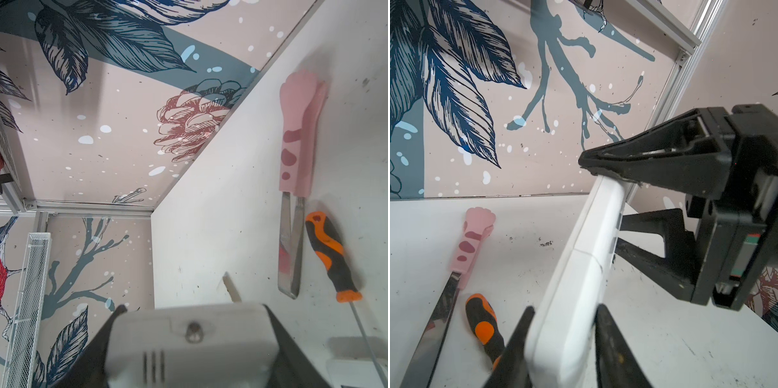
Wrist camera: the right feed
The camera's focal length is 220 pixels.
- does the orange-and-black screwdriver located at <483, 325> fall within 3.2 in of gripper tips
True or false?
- False
